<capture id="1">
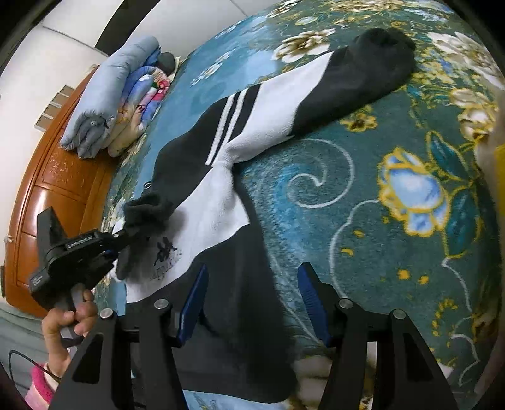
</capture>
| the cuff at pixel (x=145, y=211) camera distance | 25cm |
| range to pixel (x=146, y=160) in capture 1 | 60cm |
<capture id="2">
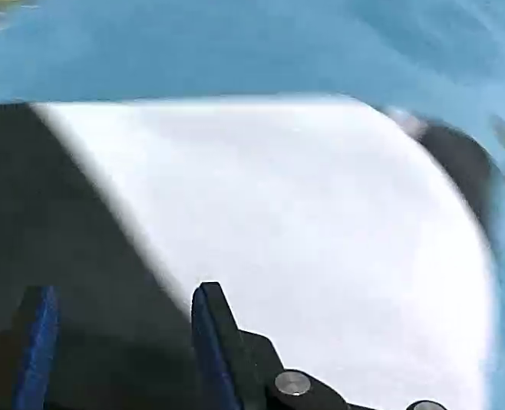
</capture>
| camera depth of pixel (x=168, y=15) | 36cm |
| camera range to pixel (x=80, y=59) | 33cm |
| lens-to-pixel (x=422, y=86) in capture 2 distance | 33cm |
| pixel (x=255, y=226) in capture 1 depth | 22cm |
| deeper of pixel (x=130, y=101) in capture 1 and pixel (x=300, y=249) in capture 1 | pixel (x=130, y=101) in capture 1 |
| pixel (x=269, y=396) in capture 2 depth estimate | 8cm |
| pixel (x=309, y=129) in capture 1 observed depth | 22cm |
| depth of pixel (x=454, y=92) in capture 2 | 32cm |
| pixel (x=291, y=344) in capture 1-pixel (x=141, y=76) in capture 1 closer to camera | pixel (x=291, y=344) in capture 1 |
